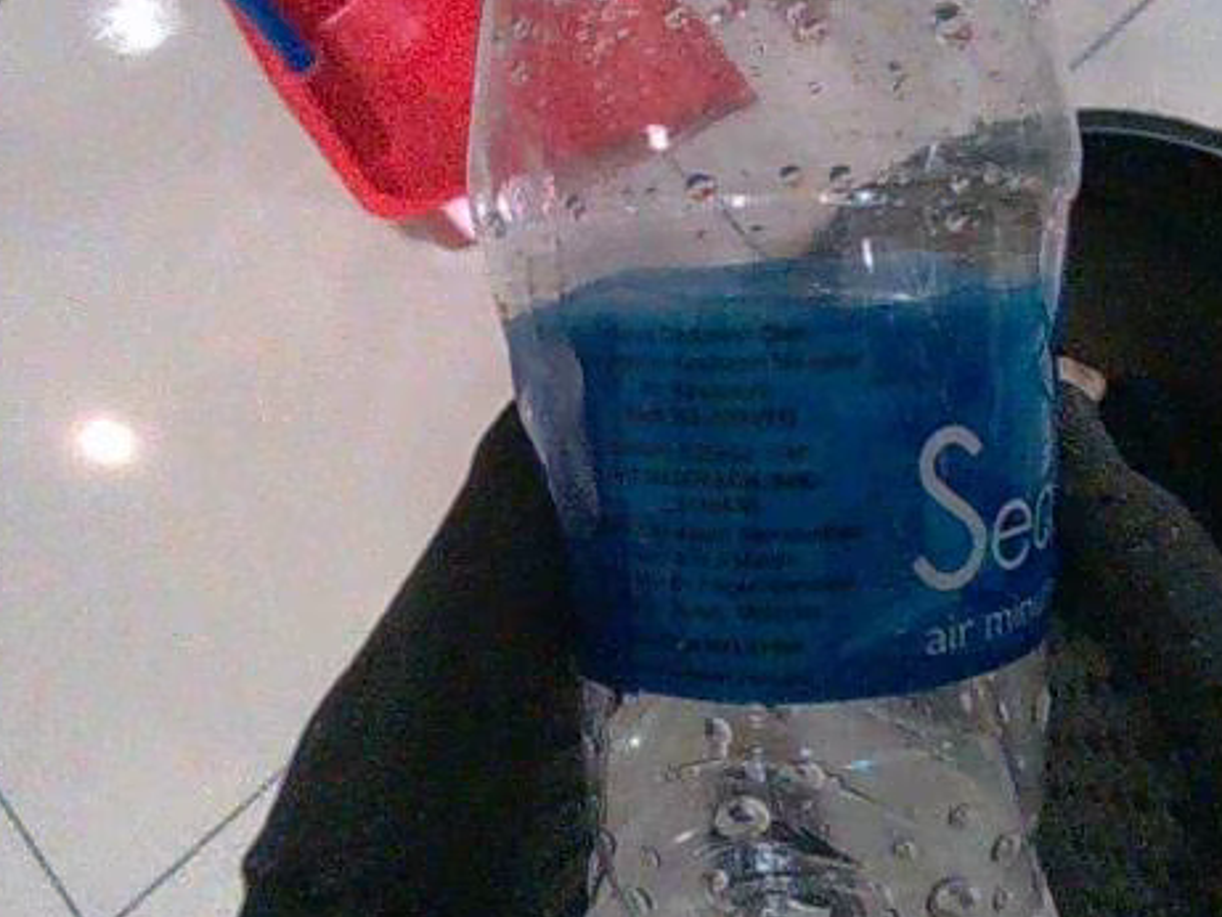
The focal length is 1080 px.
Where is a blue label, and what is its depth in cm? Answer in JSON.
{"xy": [801, 459], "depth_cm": 6.7}
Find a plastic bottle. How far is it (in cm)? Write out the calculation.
Pixel: (714, 165)
Endpoints: (518, 378), (1053, 378)
Span in pixels = 1053 - 518 = 535 px
Actual span ~ 3.7 cm
Depth = focal length * actual span / span in pixels = 1080 * 3.7 / 535 = 7.5 cm
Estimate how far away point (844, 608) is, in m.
0.07
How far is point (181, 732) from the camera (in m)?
0.63
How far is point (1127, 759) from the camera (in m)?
0.07
